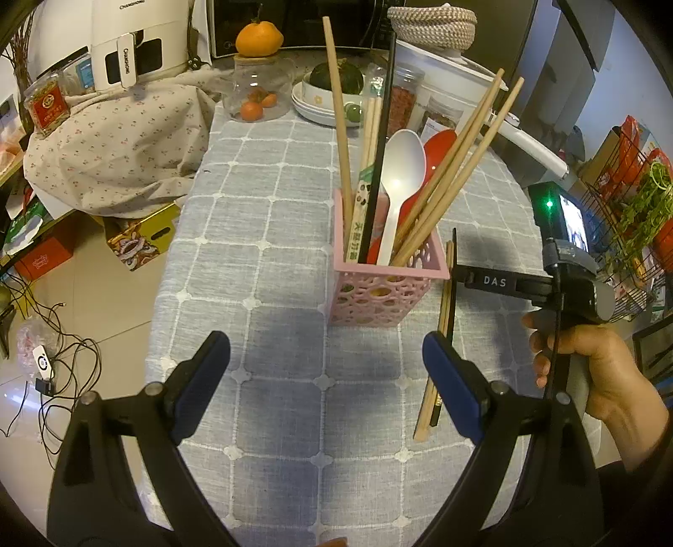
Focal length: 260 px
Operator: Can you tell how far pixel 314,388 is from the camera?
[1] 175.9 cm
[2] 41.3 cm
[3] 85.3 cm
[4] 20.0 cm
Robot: [4]
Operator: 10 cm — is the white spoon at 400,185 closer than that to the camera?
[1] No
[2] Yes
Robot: [1]
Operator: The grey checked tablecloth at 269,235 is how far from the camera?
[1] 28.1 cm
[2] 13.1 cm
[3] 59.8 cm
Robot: [1]
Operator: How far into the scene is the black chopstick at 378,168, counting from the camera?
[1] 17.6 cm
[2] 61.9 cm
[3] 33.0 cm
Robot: [1]
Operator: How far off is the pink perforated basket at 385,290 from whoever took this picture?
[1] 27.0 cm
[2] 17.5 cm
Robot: [2]
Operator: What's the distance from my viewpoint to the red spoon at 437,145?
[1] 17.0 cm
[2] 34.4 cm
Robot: [1]
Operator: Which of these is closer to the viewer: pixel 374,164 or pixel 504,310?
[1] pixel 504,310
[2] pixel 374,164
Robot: [2]
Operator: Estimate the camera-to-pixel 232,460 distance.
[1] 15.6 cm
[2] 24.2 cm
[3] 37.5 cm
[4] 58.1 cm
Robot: [1]
